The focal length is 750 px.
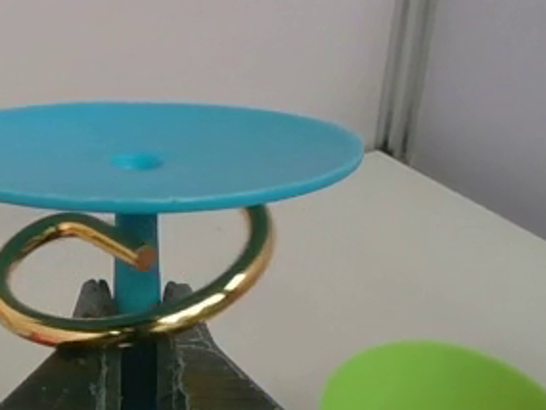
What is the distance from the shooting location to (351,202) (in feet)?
2.391

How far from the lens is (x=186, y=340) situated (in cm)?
11.1

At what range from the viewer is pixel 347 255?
64.5 cm

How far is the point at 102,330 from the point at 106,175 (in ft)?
0.078

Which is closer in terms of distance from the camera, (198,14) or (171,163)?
(171,163)

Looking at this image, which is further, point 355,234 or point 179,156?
point 355,234

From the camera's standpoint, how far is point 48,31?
1.880 ft

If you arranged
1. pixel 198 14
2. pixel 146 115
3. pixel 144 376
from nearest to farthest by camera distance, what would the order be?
pixel 144 376
pixel 146 115
pixel 198 14

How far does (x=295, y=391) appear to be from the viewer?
0.495 metres

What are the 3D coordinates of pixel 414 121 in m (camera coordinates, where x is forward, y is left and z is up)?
(0.845, -0.150, 0.090)

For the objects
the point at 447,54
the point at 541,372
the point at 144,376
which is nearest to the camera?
the point at 144,376

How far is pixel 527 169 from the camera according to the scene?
2.456ft

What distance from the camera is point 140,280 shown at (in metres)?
0.125

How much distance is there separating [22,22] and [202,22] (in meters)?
0.166

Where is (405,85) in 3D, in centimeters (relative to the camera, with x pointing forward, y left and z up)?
(82.2, -13.7, 12.7)

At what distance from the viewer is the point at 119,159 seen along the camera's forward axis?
0.125 metres

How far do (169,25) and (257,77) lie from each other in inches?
4.55

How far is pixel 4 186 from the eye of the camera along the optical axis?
9.9cm

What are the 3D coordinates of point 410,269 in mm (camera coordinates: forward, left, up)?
(634, -110, -53)

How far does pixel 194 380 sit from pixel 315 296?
500 mm

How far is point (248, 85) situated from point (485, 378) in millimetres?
482

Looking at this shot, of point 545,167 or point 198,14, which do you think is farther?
point 545,167

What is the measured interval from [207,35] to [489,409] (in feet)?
1.529
